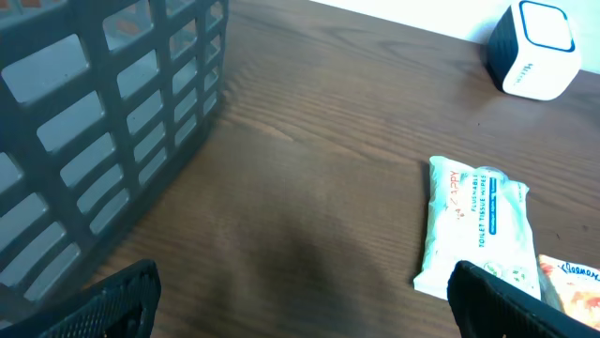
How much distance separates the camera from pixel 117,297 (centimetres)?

7.9 centimetres or so.

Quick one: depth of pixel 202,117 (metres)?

Depth: 0.241 metres.

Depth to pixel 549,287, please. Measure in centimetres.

About 20.7 centimetres from the camera.

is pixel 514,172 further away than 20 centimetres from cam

yes

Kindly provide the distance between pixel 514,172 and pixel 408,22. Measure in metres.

They're about 0.329 metres apart.

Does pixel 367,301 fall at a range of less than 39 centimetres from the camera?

yes

